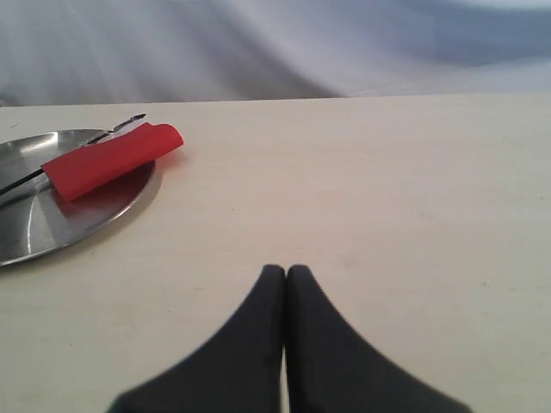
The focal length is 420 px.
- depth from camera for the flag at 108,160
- The estimated depth of the flag at 108,160 from the camera is 0.505 meters.
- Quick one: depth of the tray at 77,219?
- The depth of the tray at 77,219 is 0.460 meters.
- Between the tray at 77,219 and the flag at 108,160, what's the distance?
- The direct distance between the tray at 77,219 and the flag at 108,160 works out to 0.082 meters.
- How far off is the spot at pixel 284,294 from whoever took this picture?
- Along the camera's viewing axis, the spot at pixel 284,294 is 0.098 meters out.
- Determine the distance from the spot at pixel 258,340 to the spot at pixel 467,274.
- The 3D distance between the spot at pixel 258,340 and the spot at pixel 467,274 comes to 0.349 meters.
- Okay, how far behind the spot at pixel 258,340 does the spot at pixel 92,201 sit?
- From the camera, the spot at pixel 92,201 is more distant than the spot at pixel 258,340 by 0.410 meters.
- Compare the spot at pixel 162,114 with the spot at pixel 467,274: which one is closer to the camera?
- The spot at pixel 162,114 and the spot at pixel 467,274 differ in depth, and the closer of them is the spot at pixel 467,274.
